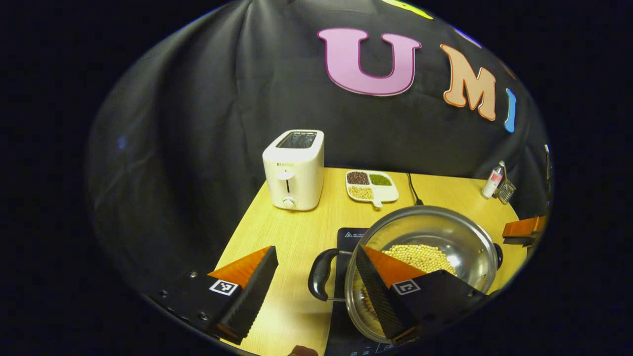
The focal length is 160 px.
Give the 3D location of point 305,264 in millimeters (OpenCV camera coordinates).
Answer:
(-21, 174, 252)

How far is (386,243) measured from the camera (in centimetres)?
21.0

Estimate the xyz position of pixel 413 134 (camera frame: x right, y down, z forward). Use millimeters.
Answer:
(315, -174, 426)

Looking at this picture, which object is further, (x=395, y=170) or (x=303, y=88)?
(x=395, y=170)

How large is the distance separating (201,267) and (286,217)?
17.66 inches

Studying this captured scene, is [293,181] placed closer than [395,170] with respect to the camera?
Yes

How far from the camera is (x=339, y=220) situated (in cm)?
35.0

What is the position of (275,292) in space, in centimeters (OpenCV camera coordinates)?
(-7.0, 21.4, 19.7)

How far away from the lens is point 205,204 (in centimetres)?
42.8

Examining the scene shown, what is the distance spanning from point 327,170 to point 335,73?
0.362m

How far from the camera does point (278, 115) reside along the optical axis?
45.8 cm

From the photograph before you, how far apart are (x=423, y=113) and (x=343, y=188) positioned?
1.243 ft

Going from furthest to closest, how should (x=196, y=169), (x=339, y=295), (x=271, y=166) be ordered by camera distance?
(x=196, y=169) → (x=271, y=166) → (x=339, y=295)

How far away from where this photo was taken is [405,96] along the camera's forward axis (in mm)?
355

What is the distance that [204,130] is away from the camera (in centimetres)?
35.9

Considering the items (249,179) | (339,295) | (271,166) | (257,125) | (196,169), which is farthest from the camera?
(249,179)

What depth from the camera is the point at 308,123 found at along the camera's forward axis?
468mm

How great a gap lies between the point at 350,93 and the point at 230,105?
0.376 m

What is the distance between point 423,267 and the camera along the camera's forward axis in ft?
0.561

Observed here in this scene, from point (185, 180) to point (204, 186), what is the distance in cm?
7.9

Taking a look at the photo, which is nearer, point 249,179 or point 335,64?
point 335,64

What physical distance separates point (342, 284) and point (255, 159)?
0.506 meters

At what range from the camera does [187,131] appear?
30.6 cm
